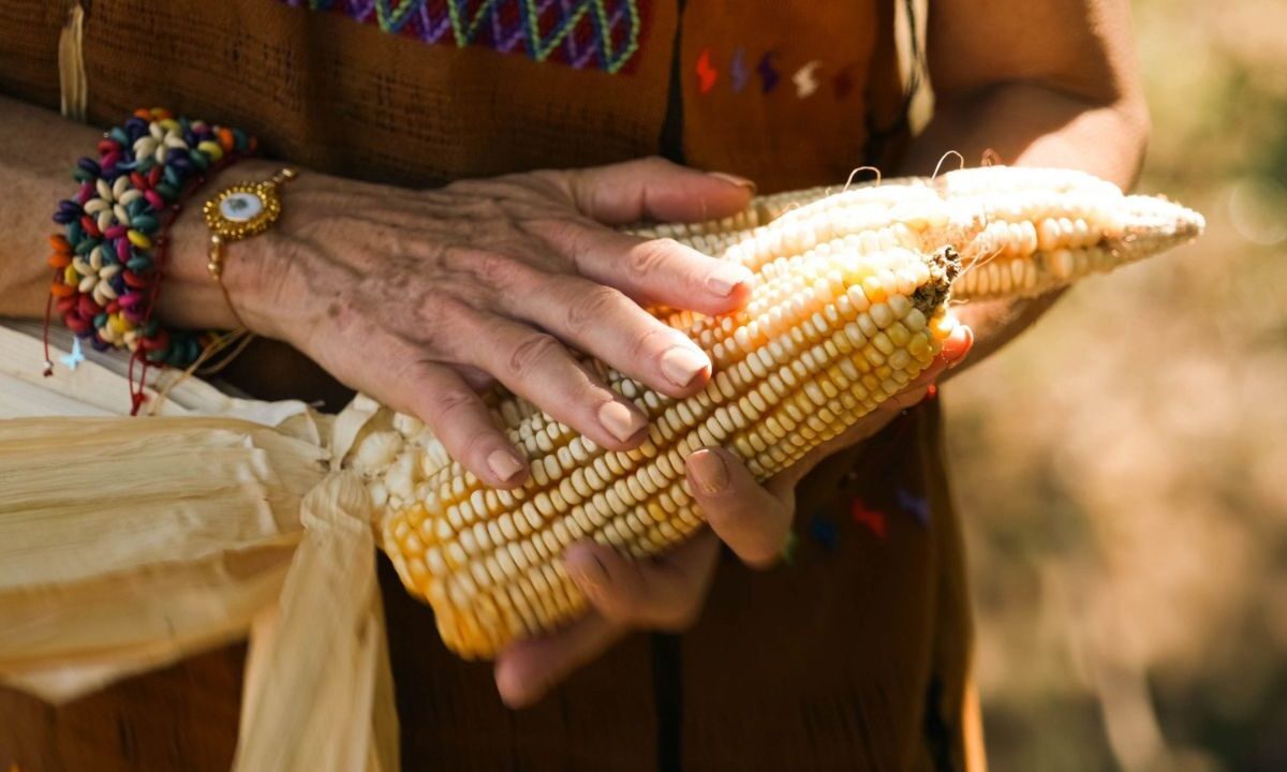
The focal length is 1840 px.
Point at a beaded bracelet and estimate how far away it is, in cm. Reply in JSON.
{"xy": [133, 232], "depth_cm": 56.0}
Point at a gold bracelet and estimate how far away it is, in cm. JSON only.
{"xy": [240, 220], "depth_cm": 56.7}
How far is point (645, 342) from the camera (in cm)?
51.3
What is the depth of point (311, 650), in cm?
54.4
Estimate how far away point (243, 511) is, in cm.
54.9
